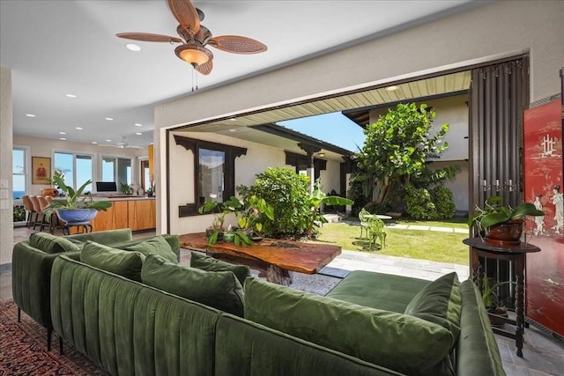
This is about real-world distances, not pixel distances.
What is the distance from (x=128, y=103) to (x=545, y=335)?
6.48m

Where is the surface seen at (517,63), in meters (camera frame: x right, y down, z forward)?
(2.03, -1.07, 2.45)

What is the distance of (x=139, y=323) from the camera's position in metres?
1.38

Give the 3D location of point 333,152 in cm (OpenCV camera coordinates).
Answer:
(203, -139, 1117)

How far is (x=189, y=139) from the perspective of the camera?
5.97 m

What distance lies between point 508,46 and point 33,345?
14.6 feet

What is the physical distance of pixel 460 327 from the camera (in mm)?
1024

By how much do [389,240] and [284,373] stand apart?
19.0ft

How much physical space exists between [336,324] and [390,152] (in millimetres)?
8075

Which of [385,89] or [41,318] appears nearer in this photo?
[41,318]

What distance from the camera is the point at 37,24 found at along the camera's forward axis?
2.73m

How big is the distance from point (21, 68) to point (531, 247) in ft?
19.4

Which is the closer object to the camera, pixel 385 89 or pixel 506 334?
pixel 506 334

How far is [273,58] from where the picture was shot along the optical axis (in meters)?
3.48

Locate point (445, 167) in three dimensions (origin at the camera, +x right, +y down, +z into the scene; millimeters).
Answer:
(5550, -688, 9625)

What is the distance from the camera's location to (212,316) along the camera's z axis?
1.15m

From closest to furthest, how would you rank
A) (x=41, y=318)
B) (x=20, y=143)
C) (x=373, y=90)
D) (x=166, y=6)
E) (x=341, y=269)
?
(x=41, y=318) < (x=166, y=6) < (x=373, y=90) < (x=341, y=269) < (x=20, y=143)

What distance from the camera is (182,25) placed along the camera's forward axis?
2.26 m

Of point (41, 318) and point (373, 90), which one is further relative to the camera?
point (373, 90)

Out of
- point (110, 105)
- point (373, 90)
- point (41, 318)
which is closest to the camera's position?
point (41, 318)

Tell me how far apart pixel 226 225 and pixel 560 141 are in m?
6.45

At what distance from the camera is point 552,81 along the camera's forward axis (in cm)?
223

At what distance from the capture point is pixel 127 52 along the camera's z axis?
3.31 meters
